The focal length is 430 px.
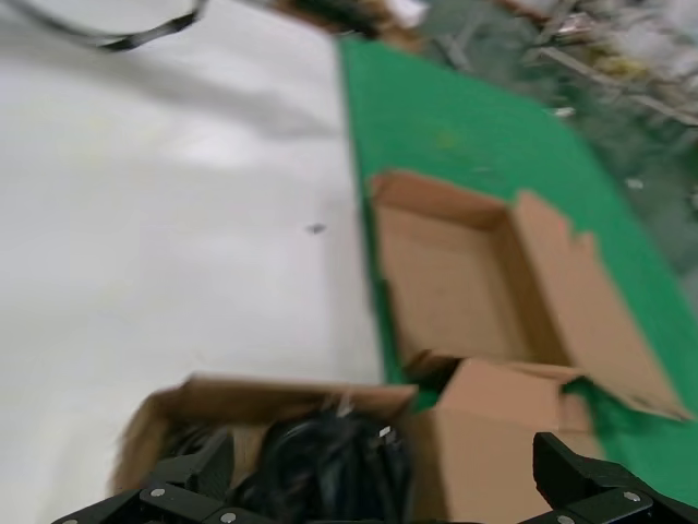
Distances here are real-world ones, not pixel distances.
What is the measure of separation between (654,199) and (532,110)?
9.527 feet

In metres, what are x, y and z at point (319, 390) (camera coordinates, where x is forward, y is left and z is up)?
(0.313, 0.024, -0.092)

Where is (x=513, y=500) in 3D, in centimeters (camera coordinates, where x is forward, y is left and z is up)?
(34.6, -13.2, -19.3)

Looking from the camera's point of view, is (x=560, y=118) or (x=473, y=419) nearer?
(x=473, y=419)

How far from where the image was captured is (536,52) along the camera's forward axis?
166.11 inches

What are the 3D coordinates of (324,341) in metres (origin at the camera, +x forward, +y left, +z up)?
(0.401, 0.025, -0.072)

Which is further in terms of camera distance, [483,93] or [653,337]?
[483,93]

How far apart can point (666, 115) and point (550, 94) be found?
72.33 inches

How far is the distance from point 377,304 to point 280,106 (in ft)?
1.109

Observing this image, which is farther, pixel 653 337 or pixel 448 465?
pixel 653 337

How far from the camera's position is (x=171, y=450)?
0.286 meters

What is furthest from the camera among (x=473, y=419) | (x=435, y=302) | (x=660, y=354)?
(x=660, y=354)

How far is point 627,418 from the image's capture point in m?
0.484

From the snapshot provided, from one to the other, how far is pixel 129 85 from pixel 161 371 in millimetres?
369

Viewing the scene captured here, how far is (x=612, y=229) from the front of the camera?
0.760 metres

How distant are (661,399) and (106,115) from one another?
2.362 feet

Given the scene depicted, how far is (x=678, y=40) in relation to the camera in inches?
154.43

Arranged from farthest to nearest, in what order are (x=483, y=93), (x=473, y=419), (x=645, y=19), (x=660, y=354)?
1. (x=645, y=19)
2. (x=483, y=93)
3. (x=660, y=354)
4. (x=473, y=419)

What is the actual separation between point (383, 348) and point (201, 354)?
16.9 cm

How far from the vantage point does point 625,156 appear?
3514mm

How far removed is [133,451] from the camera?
259 mm

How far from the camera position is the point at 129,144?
1.486 ft

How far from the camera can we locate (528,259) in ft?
1.731
